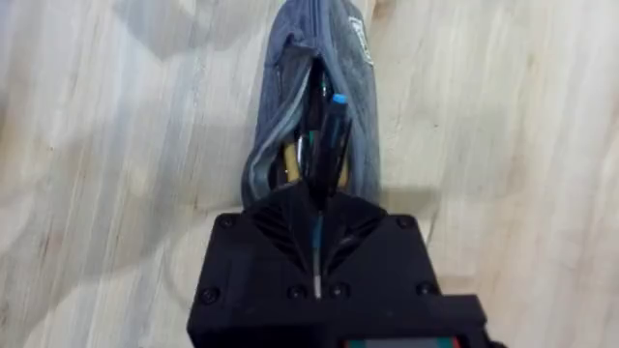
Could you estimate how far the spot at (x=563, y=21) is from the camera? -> 12.4 inches.
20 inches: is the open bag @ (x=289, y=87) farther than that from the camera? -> No.
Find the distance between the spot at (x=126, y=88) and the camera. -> 12.5 inches.
